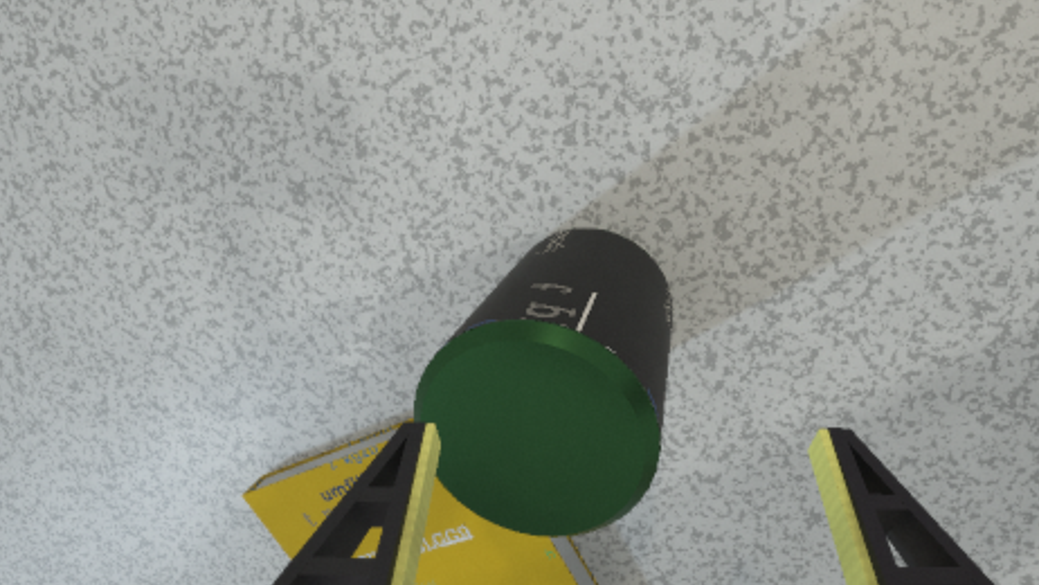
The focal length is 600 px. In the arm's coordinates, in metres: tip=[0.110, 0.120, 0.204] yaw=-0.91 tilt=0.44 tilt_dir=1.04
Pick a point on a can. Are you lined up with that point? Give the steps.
Can: at (556, 388)
Where the gripper would land: (661, 247)
Gap right in the picture ≈ -0.022 m
Gap up in the picture ≈ -0.009 m
Picture right, in the arm's axes = (cos(yaw), sin(yaw)) = (cos(-0.91), sin(-0.91)) = (0.614, -0.790)
Picture up, in the arm's axes = (-sin(yaw), cos(yaw)) = (0.790, 0.614)
Move = gap right · picture right + gap up · picture up = -0.022 · (0.614, -0.790) + (-0.009) · (0.790, 0.614) = (-0.021, 0.012) m
New position = tip + move = (0.110, 0.120) + (-0.021, 0.012) = (0.089, 0.132) m
Length of the move = √((-0.021)² + 0.012²) = 0.024 m
Lined up (within 0.02 m)? 0.024 ≥ 0.02, so no
